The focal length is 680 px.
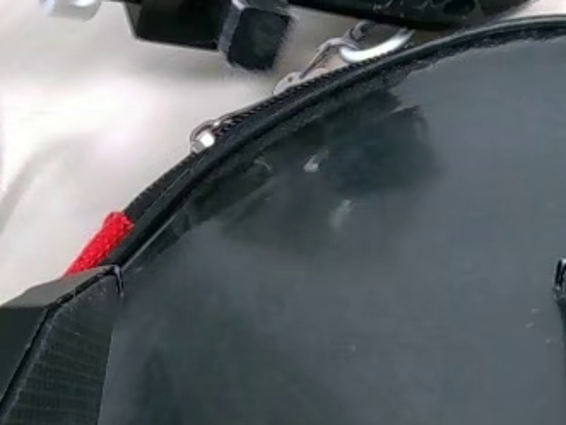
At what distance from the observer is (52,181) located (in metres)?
0.20

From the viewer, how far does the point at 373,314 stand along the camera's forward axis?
11.3cm

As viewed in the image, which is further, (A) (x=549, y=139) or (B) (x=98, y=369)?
(A) (x=549, y=139)

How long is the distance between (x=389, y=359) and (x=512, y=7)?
0.11m

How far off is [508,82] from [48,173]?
13.1 centimetres

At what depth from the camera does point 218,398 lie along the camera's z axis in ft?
0.35

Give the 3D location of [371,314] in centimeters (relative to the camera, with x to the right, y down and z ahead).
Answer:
(1.5, 1.7, 11.3)

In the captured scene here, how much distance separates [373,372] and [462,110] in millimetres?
58

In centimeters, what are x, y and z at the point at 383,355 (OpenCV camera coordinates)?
(1.6, 2.3, 10.8)

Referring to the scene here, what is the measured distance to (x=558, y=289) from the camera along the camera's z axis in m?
0.11

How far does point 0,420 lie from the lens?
0.06 metres

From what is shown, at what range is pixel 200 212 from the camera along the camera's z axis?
5.02 inches

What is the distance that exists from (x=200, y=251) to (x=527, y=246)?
0.187 ft

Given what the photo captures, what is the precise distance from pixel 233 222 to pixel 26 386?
0.06 metres

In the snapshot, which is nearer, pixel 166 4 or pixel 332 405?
pixel 332 405

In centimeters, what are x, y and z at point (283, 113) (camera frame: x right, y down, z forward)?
(0.0, -2.0, 13.6)

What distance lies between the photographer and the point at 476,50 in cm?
14.2

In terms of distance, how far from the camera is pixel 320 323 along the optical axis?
11.3cm

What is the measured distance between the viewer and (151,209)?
0.413ft

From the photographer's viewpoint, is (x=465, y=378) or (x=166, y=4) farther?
(x=166, y=4)

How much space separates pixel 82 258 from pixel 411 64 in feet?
0.25
